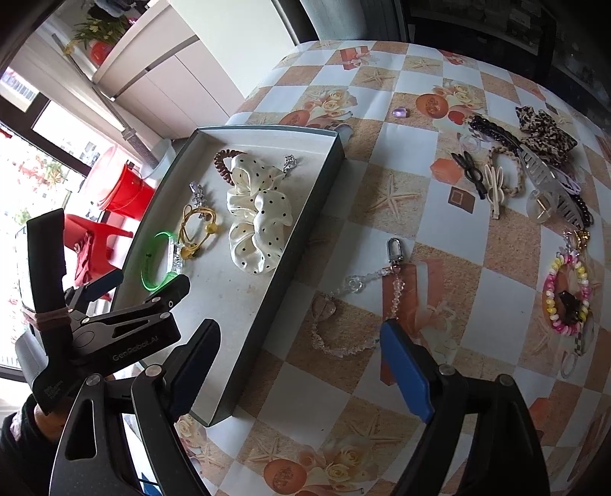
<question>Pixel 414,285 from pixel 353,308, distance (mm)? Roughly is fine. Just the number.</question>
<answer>52</answer>
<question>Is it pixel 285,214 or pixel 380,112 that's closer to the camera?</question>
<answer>pixel 285,214</answer>
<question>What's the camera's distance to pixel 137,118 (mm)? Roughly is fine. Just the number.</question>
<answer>1092</answer>
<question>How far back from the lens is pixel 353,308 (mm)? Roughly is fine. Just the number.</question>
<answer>180</answer>
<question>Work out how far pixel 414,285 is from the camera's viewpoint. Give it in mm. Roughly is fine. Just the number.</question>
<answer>168</answer>
